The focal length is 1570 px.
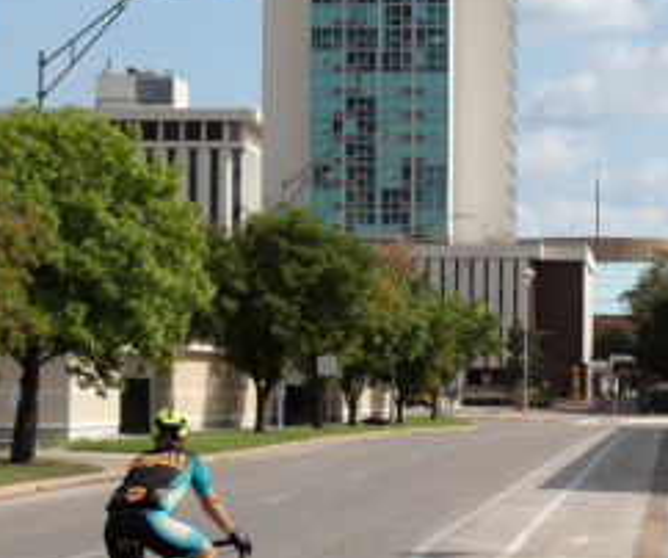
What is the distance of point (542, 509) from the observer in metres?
26.3

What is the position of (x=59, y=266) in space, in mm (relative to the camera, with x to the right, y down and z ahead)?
(-5740, -251, 33380)

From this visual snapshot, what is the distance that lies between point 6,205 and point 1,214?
2.47 ft

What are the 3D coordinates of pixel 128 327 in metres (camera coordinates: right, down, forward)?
(-4.53, 1.08, 35.02)

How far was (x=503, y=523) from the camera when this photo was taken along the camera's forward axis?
23.6 m

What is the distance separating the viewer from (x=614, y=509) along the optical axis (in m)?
26.7

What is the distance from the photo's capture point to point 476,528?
22.6 meters

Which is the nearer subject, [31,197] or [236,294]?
[31,197]

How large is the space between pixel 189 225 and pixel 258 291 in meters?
19.5

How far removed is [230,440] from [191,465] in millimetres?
40483

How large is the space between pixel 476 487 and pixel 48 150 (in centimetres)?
1207

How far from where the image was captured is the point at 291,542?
20.2 metres

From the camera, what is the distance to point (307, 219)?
191 ft

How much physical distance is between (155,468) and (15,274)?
68.2 ft

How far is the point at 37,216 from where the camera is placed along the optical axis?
1269 inches

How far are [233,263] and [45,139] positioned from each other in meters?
21.8

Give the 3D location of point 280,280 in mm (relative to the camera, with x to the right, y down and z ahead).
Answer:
(-1925, 60, 56950)

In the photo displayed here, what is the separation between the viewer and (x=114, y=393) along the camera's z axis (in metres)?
52.3

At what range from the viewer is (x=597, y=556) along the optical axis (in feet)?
63.2
